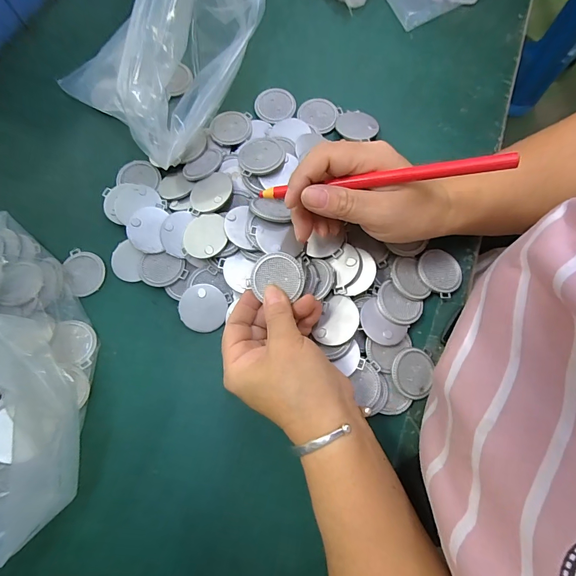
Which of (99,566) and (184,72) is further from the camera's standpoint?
(184,72)

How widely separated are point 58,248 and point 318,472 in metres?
0.292

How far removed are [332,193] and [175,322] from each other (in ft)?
0.565

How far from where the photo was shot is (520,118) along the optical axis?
1.183m

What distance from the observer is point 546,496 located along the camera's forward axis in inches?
5.44

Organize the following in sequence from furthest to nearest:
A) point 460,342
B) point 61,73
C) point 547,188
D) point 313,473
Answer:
point 61,73
point 547,188
point 460,342
point 313,473

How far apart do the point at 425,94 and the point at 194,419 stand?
379mm

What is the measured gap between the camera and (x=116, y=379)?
0.947 feet

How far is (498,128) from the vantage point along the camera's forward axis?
342 millimetres

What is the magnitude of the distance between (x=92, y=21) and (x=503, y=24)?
44.5 cm

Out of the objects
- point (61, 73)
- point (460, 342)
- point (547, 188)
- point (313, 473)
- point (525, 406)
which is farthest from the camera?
point (61, 73)

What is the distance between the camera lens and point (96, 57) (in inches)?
14.14

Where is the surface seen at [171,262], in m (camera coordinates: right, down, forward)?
(-0.103, -0.023, 0.305)

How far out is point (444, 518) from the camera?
0.176 m

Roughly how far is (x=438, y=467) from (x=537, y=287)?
0.114 m

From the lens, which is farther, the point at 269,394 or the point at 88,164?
the point at 88,164

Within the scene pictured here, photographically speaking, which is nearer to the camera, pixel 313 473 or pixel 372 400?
pixel 313 473

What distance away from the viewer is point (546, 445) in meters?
0.151

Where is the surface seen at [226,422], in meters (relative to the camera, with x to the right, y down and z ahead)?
(-0.050, 0.111, 0.284)

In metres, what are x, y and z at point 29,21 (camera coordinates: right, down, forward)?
(-0.277, -0.286, 0.370)

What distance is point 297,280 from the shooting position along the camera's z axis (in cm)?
25.8

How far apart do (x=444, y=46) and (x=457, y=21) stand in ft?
0.116

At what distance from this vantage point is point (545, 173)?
257 millimetres
